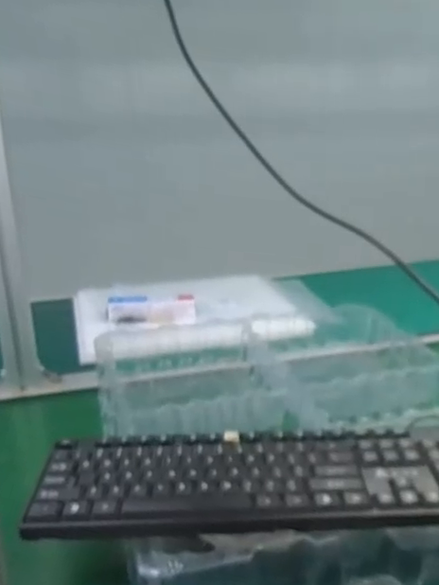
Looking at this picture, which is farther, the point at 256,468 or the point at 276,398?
the point at 276,398

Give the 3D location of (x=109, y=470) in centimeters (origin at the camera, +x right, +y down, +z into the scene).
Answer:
(-9.6, 15.7, 52.6)

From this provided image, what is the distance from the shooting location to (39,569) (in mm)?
861

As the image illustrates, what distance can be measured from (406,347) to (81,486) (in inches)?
20.28

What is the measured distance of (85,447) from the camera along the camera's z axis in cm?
56.6

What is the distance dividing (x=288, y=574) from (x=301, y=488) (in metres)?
0.072

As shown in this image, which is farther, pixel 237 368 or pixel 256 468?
pixel 237 368

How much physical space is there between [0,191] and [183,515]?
0.520 metres

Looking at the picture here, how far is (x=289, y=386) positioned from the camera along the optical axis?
731 mm

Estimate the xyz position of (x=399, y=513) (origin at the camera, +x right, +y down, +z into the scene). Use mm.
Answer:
(141, 173, 459)

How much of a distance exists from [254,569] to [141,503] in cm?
10.8

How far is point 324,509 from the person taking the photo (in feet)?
1.517

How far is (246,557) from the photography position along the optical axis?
1.479 ft

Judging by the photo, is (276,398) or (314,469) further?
(276,398)

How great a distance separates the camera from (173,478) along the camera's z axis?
1.664ft

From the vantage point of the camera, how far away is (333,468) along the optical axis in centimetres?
50.9

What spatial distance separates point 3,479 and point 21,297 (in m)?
0.258

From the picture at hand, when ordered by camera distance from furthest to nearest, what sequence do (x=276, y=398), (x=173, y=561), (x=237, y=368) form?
1. (x=237, y=368)
2. (x=276, y=398)
3. (x=173, y=561)

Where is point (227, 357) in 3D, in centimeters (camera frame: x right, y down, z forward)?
(1.3, 10.3, 94.0)

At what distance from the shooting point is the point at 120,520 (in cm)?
47.6

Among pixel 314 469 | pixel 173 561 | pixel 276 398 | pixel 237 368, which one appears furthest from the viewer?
pixel 237 368

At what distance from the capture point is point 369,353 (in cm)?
93.8

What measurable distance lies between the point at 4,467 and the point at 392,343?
1.909 feet
